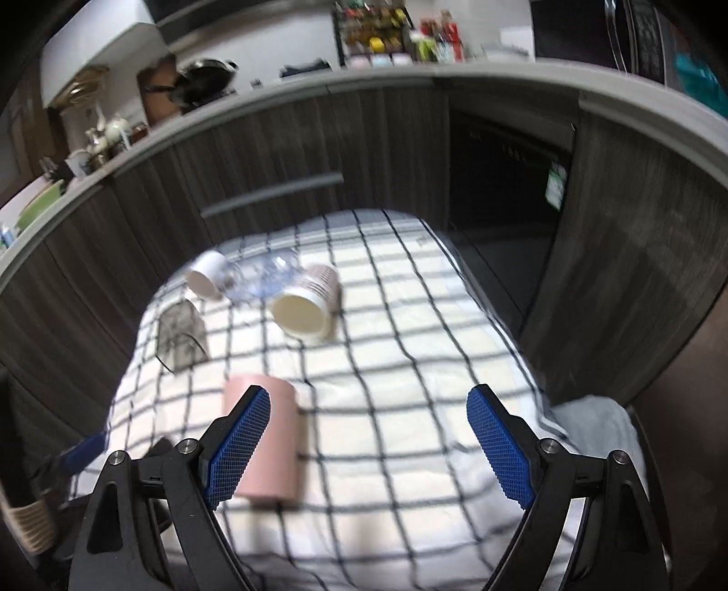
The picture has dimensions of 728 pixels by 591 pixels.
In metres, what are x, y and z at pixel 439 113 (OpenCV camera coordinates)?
(0.258, -0.710, 0.798)

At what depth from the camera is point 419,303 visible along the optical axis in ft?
1.204

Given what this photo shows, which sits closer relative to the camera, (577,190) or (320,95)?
(577,190)

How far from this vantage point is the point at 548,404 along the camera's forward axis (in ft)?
0.810

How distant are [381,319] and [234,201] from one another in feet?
2.960

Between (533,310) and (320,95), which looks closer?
(533,310)

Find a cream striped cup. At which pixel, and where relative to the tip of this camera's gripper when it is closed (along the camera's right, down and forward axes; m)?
(307,307), offset (-0.069, -0.042, 0.184)

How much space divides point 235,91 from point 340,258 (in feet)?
2.959

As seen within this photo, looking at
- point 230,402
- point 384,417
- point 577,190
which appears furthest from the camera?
point 577,190

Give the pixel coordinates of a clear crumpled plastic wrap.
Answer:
(263, 277)

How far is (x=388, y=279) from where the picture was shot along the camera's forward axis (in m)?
0.408

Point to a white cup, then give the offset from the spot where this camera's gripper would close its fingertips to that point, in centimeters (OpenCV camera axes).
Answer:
(206, 275), offset (-25.6, -9.5, 26.3)

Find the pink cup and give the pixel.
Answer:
[268, 437]

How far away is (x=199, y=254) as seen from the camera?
1068 millimetres

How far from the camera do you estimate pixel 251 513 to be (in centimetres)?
19.9

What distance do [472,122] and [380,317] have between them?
701 mm

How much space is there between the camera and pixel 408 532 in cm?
18.2

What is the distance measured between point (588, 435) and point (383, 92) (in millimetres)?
1026

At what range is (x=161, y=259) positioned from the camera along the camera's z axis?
3.402 feet

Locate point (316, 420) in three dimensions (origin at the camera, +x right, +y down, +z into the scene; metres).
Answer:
(-0.052, 0.110, 0.269)

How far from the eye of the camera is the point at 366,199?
1026 mm
